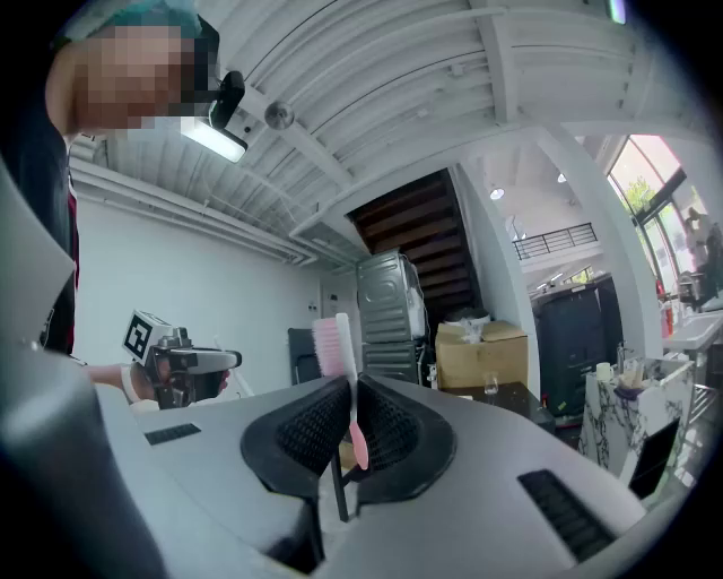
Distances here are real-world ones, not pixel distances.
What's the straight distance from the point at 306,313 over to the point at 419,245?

2.149 meters or so.

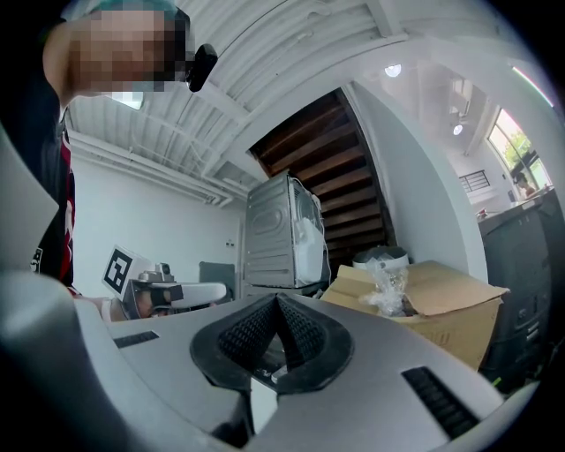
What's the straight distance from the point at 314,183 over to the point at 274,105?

1.081 meters or so.

